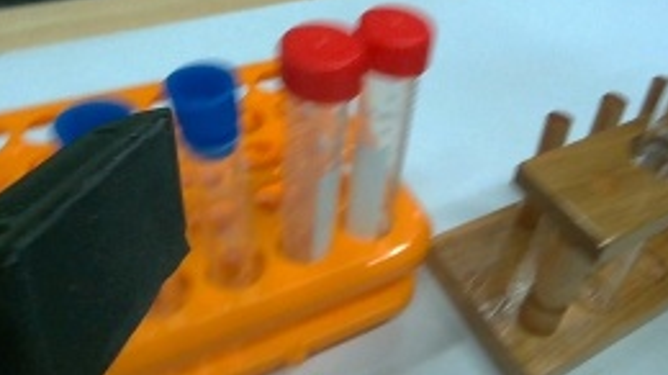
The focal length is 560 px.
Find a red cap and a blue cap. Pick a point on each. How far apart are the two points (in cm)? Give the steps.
Red cap: pixel (394, 32), depth ≈ 14.4 cm
Blue cap: pixel (201, 83), depth ≈ 12.6 cm
Gap across the image ≈ 4.6 cm
Depth gap = 14.4 - 12.6 = 1.8 cm
Straight-line distance = √(gap across the image² + depth gap²) = √(4.6² + 1.8²) = 4.9 cm
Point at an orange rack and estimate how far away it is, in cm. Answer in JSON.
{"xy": [219, 335], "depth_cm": 15.9}
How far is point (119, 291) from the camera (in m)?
0.070
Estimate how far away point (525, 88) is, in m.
0.352
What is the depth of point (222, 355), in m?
0.169
